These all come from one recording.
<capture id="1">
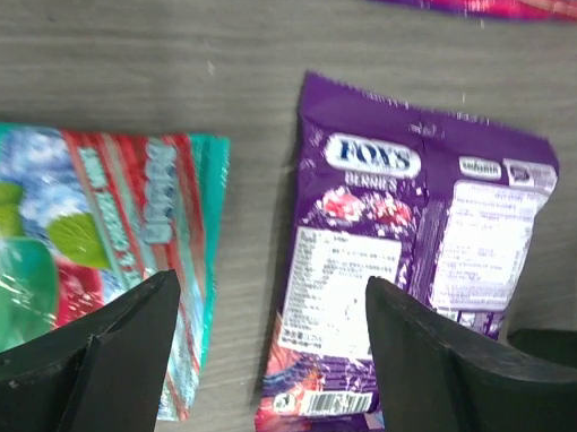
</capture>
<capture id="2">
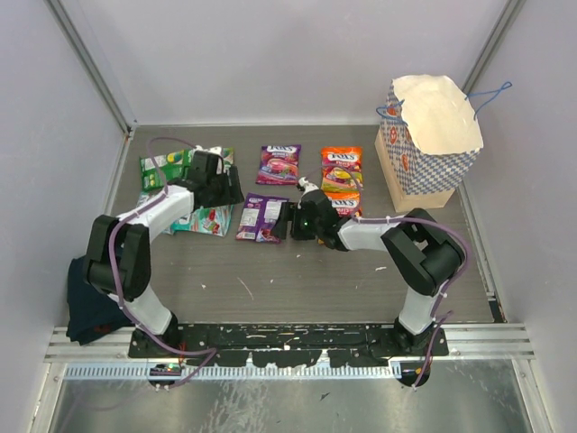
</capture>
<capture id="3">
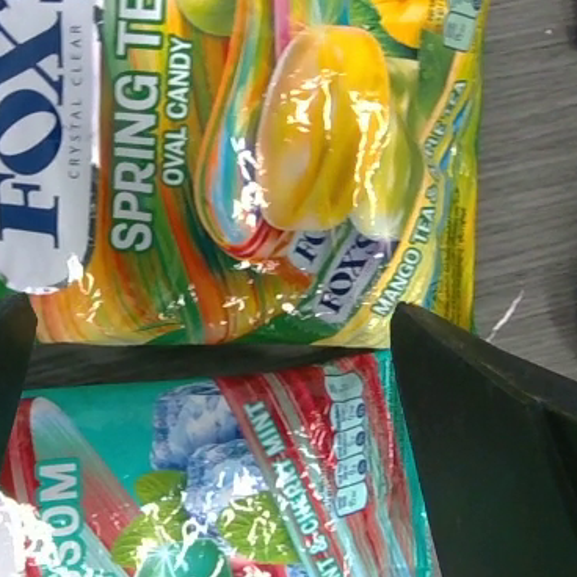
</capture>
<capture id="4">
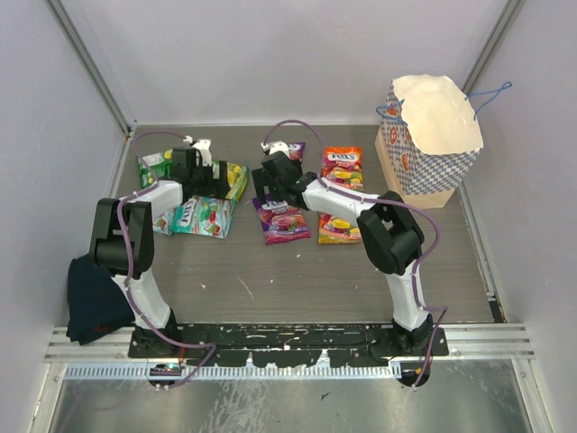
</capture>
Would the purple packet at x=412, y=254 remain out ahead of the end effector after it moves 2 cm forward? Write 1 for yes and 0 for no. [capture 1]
1

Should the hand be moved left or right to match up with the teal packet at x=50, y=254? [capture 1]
I'd say left.

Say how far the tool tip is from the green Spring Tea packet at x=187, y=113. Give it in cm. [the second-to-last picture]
Distance is 4.9 cm.

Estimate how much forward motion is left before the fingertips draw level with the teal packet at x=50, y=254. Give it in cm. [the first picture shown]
That'd be 1.7 cm.

